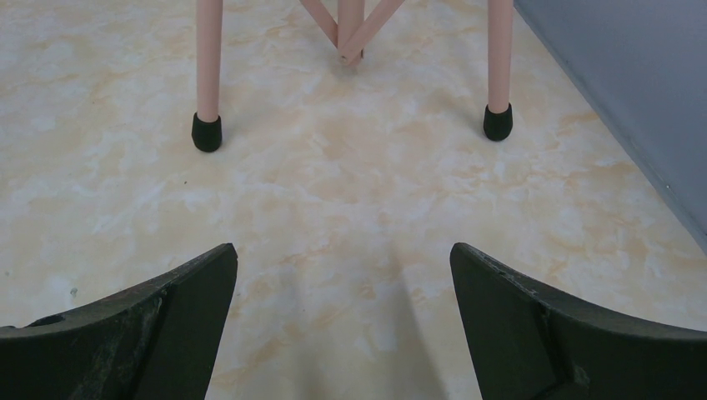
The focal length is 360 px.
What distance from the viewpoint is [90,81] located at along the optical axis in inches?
11.61

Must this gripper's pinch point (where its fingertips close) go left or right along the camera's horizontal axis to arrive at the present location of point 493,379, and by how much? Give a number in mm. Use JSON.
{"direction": "right", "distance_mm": 46}

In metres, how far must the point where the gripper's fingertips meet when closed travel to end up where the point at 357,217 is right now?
0.084

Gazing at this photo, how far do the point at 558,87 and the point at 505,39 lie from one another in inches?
4.50

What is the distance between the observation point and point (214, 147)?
0.253 m

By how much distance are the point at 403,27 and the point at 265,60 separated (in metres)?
0.135

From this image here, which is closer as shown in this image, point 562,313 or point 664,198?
point 562,313

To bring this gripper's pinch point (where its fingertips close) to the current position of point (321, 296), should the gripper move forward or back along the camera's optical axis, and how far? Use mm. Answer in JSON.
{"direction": "forward", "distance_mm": 56}

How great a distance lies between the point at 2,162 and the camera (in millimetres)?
250

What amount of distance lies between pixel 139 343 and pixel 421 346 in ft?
0.485

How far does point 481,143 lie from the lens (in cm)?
26.9

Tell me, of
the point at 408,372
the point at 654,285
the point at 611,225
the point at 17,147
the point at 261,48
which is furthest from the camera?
the point at 261,48

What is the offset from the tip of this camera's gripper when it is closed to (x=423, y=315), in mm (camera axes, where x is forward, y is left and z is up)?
(52, -43, -43)

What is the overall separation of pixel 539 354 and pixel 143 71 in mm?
344

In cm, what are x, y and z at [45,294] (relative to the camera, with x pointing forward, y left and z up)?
(20.2, 17.5, -5.2)

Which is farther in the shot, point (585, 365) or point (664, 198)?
point (664, 198)

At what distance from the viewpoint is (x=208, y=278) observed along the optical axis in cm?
11.8

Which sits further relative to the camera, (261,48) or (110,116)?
(261,48)

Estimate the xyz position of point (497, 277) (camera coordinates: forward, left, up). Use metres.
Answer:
(0.106, -0.042, -0.022)

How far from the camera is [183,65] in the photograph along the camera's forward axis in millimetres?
307

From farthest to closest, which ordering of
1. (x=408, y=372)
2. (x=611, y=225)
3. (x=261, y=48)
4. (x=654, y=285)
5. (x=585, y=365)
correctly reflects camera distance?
(x=261, y=48) → (x=611, y=225) → (x=654, y=285) → (x=408, y=372) → (x=585, y=365)

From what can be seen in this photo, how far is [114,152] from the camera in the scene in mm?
256

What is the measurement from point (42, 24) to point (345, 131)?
312mm

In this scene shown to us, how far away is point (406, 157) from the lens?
0.851 feet

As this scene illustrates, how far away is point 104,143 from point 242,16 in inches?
6.99

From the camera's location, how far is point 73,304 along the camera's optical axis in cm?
20.0

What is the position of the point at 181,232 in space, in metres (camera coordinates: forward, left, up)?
(0.225, 0.108, -0.019)
